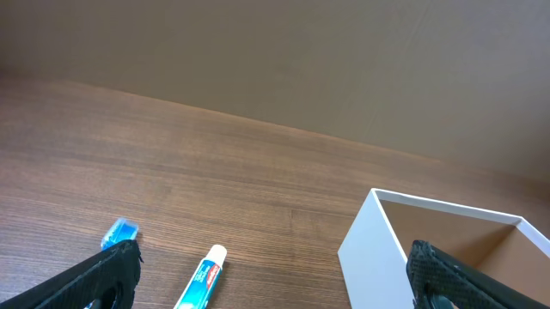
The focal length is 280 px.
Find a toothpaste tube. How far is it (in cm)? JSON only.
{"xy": [195, 295], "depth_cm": 23.2}
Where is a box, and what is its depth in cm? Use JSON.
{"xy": [487, 237], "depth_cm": 31.8}
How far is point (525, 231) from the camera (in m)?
0.300
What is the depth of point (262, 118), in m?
0.616
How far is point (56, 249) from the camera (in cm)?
25.6
